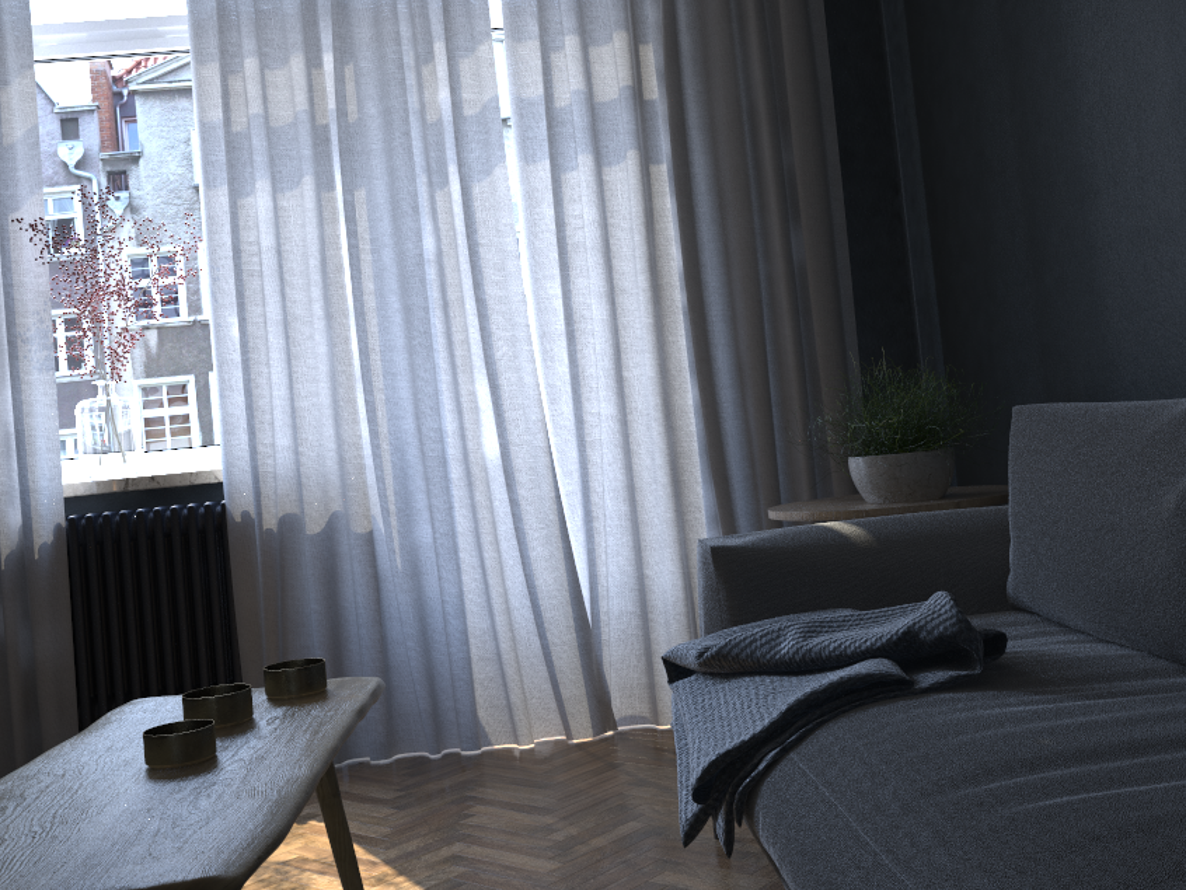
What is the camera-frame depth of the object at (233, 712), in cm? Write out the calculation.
Edges: (145, 761), (323, 660)
Actual size across the line of sight ≈ 21.5 cm
Apparent size = √((323 - 145)² + (761 - 660)²) = 205 px
Focal length ≈ 1240 px
Depth = focal length · actual size / apparent size = 1240 · 21.5 / 205 = 130.0 cm
